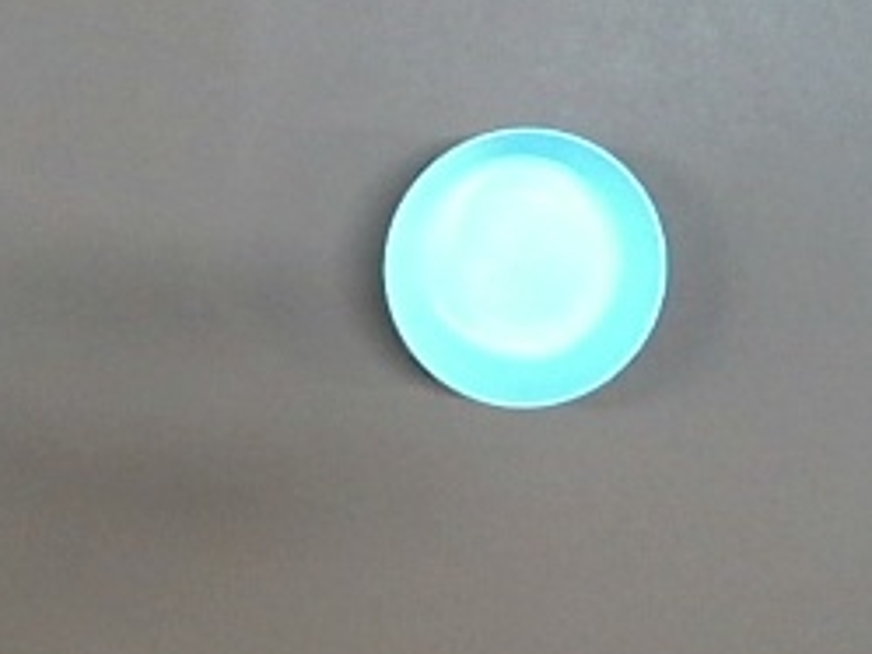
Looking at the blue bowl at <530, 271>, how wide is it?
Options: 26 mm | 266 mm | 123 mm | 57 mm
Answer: 123 mm
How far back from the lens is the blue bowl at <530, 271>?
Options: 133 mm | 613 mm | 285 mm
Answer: 613 mm
